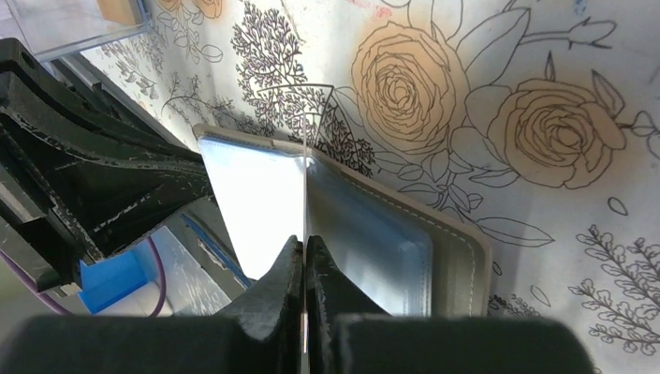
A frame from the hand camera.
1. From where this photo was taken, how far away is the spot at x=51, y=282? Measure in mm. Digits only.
178
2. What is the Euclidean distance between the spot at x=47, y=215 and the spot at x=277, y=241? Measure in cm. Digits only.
10.1
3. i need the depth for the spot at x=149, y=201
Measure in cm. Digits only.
20.9
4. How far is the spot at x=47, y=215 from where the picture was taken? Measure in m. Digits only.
0.160
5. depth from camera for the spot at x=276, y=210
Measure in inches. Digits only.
7.5
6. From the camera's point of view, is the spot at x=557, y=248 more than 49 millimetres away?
yep
